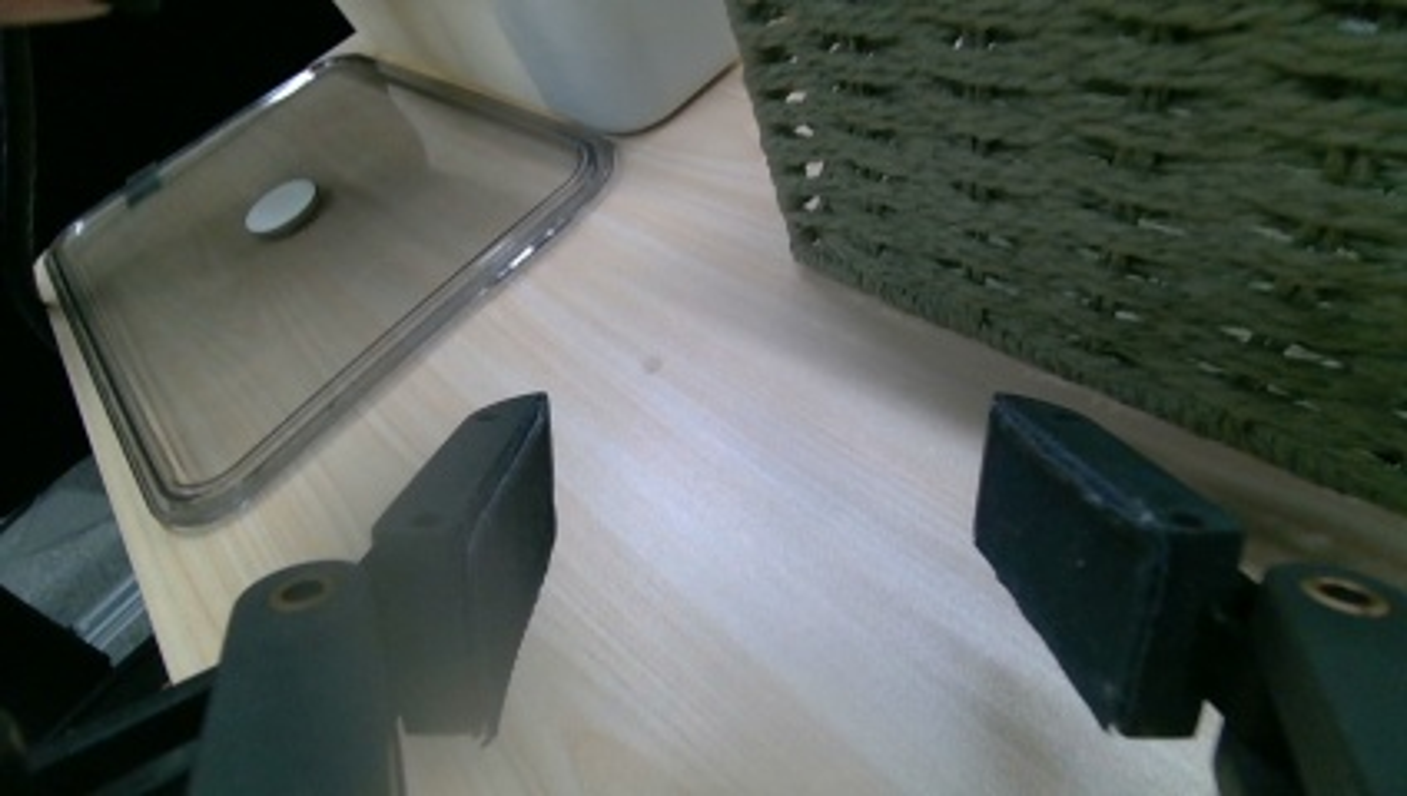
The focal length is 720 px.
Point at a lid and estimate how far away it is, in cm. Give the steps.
Pixel: (287, 253)
Endpoints: (107, 407), (472, 93)
Span in pixels = sqrt((472 - 107)^2 + (407 - 93)^2) = 481 px
Real span ≈ 20.5 cm
Depth = focal length * real span / span in pixels = 720 * 20.5 / 481 = 30.7 cm
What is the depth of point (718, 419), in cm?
18.8
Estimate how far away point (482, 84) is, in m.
0.339
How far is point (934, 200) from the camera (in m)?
0.154
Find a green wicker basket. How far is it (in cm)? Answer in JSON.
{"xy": [1096, 174], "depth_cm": 12.3}
